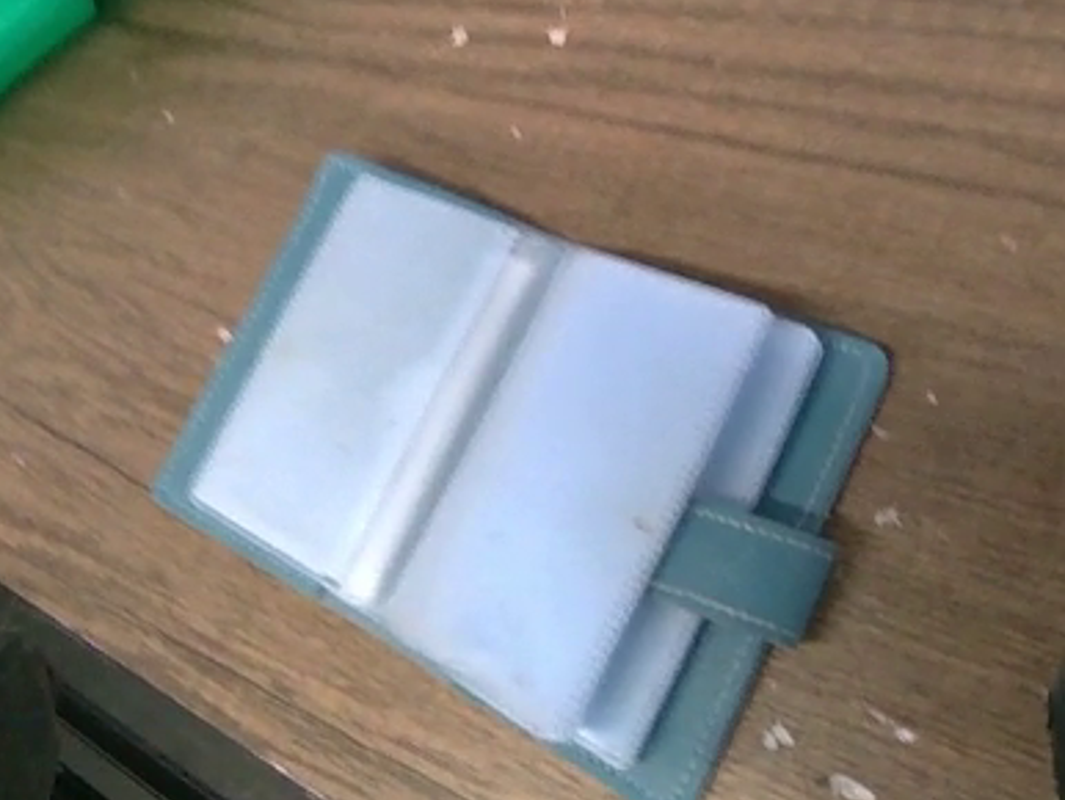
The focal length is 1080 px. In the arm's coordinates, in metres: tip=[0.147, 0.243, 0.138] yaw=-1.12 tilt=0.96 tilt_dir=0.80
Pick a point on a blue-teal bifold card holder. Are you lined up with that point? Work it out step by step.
Blue-teal bifold card holder: pixel (555, 462)
Going straight down, the gripper lands at: (856, 763)
Offset right in the image ≈ -0.053 m
Offset up in the image ≈ 0.059 m
Image right, in the arm's axes = (cos(yaw), sin(yaw)) = (cos(-1.12), sin(-1.12)) = (0.436, -0.900)
Image up, in the arm's axes = (-sin(yaw), cos(yaw)) = (0.900, 0.436)
Move = offset right · image right + offset up · image up = -0.053 · (0.436, -0.900) + 0.059 · (0.900, 0.436) = (0.030, 0.073) m
Goal = tip + move = (0.147, 0.243) + (0.030, 0.073) = (0.177, 0.316) m
Length of the move = √(0.030² + 0.073²) = 0.079 m
Lined up (within 0.02 m)? 0.079 ≥ 0.02, so no
